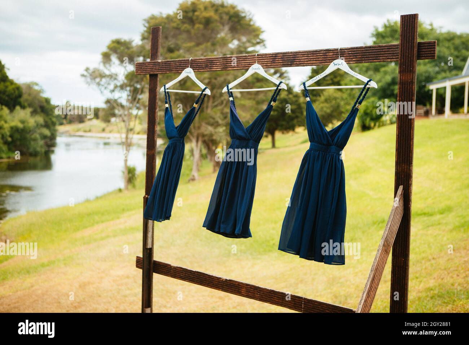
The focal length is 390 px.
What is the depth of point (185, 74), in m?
3.11
